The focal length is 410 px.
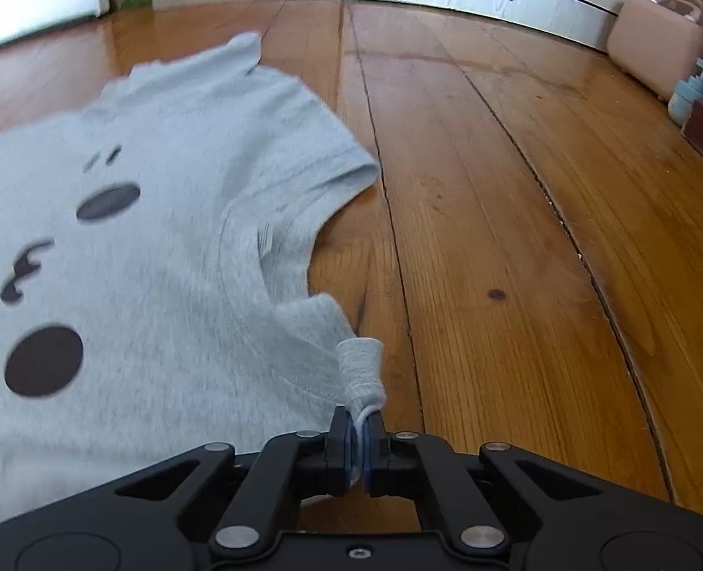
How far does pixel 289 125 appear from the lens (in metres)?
0.33

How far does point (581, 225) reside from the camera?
0.927 feet

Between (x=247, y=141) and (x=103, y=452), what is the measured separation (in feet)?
0.83

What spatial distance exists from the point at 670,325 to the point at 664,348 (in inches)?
1.01

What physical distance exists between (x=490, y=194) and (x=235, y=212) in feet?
0.59

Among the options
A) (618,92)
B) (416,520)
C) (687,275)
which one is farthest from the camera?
(618,92)

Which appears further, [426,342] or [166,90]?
[166,90]

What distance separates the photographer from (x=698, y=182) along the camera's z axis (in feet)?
1.30

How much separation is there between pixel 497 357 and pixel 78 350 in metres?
0.21

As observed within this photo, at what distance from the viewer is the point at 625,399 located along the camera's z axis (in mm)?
187

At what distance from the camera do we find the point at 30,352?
17.3cm

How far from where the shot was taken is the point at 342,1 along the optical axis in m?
0.74

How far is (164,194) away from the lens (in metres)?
0.26

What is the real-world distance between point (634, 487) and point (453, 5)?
961 millimetres

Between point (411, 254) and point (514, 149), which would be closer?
point (411, 254)

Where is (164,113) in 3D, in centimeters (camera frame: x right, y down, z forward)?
(-17.8, -16.8, 34.7)

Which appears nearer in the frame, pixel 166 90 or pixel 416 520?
pixel 416 520

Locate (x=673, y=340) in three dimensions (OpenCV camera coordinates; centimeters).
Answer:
(21.9, 3.2, 21.8)

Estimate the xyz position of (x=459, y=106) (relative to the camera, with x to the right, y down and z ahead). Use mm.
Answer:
(111, -188, 394)

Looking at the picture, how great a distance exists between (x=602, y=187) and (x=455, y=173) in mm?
153

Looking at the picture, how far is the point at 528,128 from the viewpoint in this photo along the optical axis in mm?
383

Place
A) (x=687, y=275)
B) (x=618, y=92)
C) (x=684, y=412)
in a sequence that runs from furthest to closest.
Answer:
(x=618, y=92) → (x=687, y=275) → (x=684, y=412)

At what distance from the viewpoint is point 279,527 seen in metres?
0.06
